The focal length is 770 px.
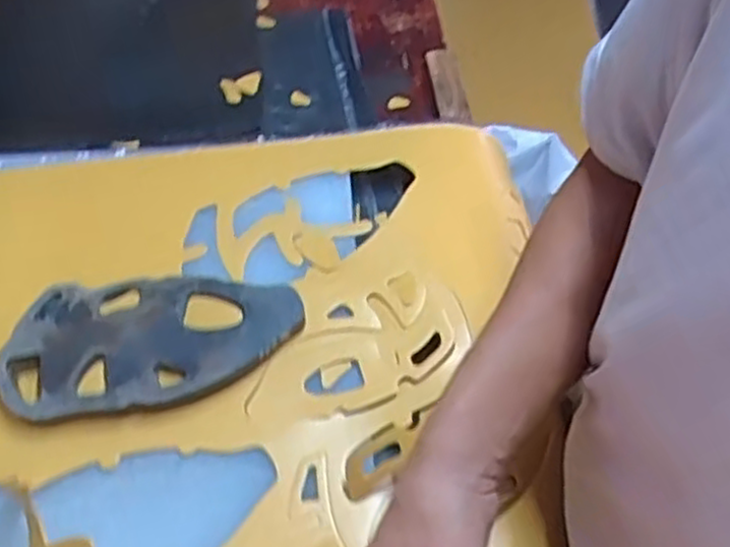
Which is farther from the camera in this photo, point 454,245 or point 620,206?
point 454,245

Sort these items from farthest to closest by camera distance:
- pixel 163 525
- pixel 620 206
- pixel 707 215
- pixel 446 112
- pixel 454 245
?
1. pixel 446 112
2. pixel 454 245
3. pixel 163 525
4. pixel 620 206
5. pixel 707 215

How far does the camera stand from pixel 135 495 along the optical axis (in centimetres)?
53.8

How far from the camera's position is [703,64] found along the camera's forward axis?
0.31 m

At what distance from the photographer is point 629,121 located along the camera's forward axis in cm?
41.8

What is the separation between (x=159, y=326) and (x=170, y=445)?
0.292ft

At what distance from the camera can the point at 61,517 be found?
51.6 centimetres

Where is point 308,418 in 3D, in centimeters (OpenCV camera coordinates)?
(-4.2, 10.9, 57.8)

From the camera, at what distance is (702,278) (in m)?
0.30

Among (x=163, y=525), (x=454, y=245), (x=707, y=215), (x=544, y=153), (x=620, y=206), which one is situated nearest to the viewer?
(x=707, y=215)

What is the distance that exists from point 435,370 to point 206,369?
173 millimetres

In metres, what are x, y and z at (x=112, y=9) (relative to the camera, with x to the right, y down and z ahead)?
(-0.338, -0.353, 1.027)

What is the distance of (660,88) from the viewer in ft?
1.26

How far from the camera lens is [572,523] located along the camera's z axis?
0.48 metres

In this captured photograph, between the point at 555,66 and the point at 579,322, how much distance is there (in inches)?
68.68

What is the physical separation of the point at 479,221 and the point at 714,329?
0.40 meters

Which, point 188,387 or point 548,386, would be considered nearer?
point 548,386

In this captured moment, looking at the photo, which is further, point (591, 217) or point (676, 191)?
point (591, 217)

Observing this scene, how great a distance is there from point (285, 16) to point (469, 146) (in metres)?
0.29

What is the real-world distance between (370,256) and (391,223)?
4.2cm

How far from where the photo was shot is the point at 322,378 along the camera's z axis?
597 mm

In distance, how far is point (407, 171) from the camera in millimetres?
709

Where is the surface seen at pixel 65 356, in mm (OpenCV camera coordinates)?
(-226, 63, 581)
